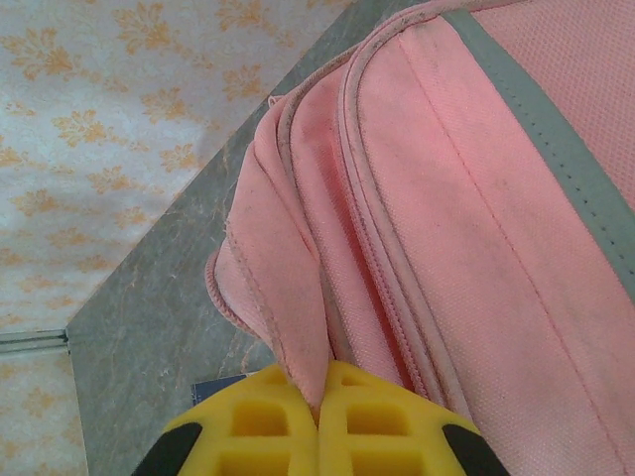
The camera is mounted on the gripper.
1. What distance separates the surface at x=138, y=125 from the camera (centimeters)? Reply in plain English.
Somewhere near 45.4 cm.
2. At what distance from the camera does the surface at x=144, y=317 appear (centimeters)? Reply in plain English.
Its depth is about 60.5 cm.
3. Quick one: the surface at x=268, y=312 nearer the lens than the surface at x=116, y=415?
yes
4. what depth is the surface at x=27, y=123 at
[centimeters] Reply in plain English.
39.9 cm, roughly.
5. Give the depth of the surface at x=59, y=333 relative to the camera. [centimeters] Reply in plain English.
The surface at x=59, y=333 sits about 81.5 cm away.
6. Can you estimate how far the surface at x=116, y=415 is from the surface at x=138, y=125 (centimeters)? Reply in plain English.
My estimate is 47.3 cm.
7. depth of the surface at x=315, y=273
[centimeters] Reply in plain English.
It's 9.6 cm away.
